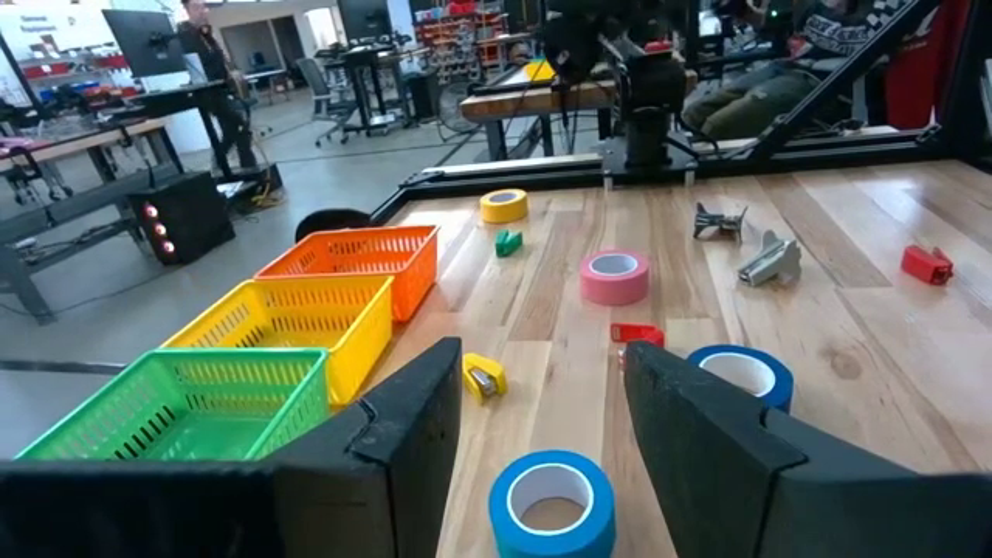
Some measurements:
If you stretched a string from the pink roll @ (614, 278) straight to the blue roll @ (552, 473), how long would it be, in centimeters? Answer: 21.1 cm
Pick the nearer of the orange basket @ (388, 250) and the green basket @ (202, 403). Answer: The green basket
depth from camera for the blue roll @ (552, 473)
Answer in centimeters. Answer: 26.2 cm
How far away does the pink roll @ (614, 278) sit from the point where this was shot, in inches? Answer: 17.0 in
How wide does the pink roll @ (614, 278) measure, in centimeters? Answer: 5.9 cm
